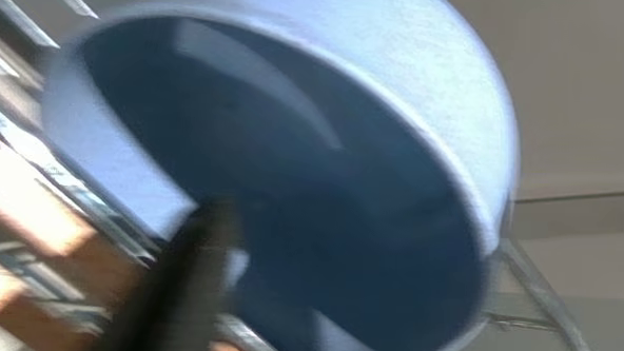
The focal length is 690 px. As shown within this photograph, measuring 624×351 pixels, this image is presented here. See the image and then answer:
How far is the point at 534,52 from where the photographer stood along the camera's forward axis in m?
0.299

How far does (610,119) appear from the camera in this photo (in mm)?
302

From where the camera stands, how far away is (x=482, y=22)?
0.995 feet

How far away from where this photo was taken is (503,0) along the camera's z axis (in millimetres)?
287

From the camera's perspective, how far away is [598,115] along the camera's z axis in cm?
30.5

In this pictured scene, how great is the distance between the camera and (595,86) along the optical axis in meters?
0.294

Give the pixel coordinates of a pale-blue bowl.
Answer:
[370,51]
